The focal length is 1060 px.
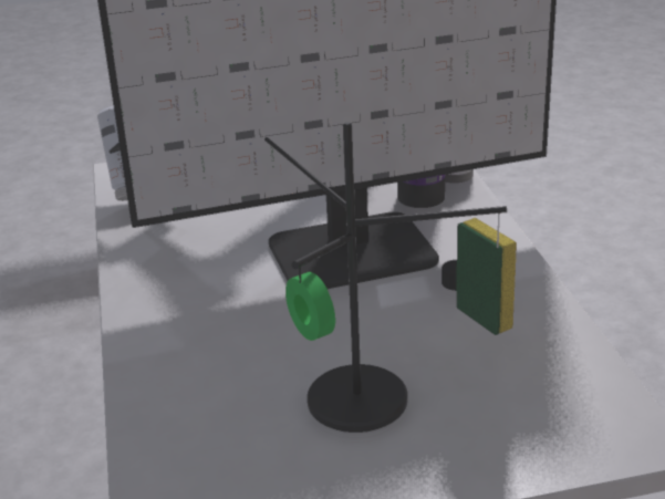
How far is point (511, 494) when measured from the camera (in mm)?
1098

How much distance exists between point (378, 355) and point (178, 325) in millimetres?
272

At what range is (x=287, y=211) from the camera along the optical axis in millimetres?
1667

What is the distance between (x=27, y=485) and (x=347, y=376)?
144.3 centimetres

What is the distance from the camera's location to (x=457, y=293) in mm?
1242

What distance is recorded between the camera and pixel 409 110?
1459 millimetres

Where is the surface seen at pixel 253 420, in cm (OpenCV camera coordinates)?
(-9.0, 19.6, 122.2)

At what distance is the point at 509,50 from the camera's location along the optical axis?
1.461 meters

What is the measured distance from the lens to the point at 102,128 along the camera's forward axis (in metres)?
1.673

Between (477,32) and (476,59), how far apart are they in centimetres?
3.8

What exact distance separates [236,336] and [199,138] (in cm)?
26.1

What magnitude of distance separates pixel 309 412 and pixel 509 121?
1.789 feet

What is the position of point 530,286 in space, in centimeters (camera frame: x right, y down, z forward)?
(27.1, 5.0, 144.8)

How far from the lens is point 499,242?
1.154 metres

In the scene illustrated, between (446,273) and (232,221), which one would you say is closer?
(446,273)

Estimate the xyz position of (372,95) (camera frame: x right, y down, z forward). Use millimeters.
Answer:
(54, -208, 1432)

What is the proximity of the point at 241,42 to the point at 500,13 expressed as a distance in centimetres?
35.8

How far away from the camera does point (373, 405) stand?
47.79 inches

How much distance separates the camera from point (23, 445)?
2.580 metres
